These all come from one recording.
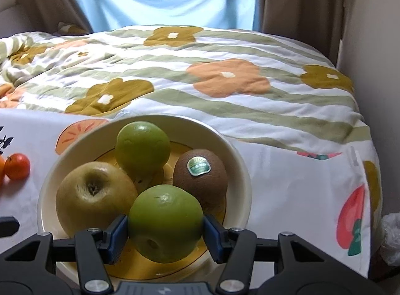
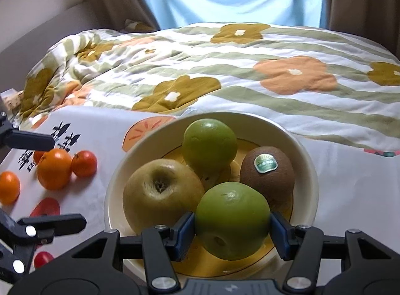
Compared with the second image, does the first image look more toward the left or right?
right
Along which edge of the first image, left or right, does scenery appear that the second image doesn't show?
right
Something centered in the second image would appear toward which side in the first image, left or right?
left
